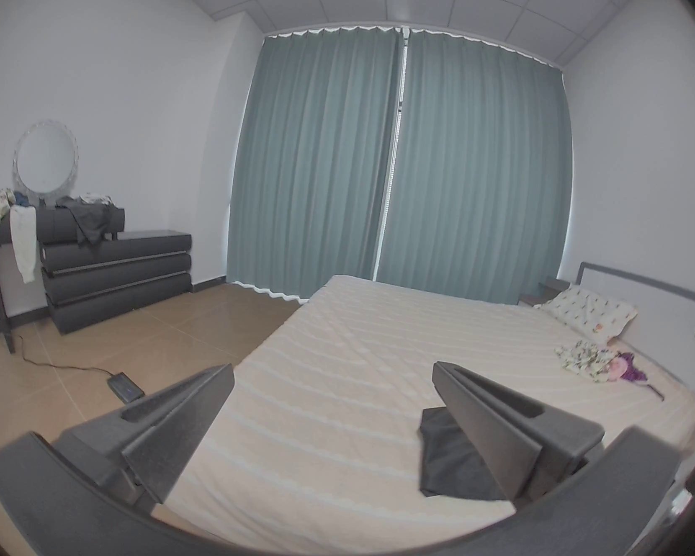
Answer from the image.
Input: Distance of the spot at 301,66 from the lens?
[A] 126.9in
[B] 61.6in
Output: [B] 61.6in
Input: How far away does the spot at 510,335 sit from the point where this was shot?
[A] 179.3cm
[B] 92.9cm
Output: [B] 92.9cm
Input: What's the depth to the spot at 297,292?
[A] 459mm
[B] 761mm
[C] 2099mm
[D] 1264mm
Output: [C] 2099mm
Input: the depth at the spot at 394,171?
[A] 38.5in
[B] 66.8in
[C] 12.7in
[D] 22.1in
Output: [B] 66.8in
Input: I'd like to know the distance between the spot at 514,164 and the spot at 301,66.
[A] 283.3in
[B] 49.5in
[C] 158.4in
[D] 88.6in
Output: [D] 88.6in
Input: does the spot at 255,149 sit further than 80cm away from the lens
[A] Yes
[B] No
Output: [A] Yes
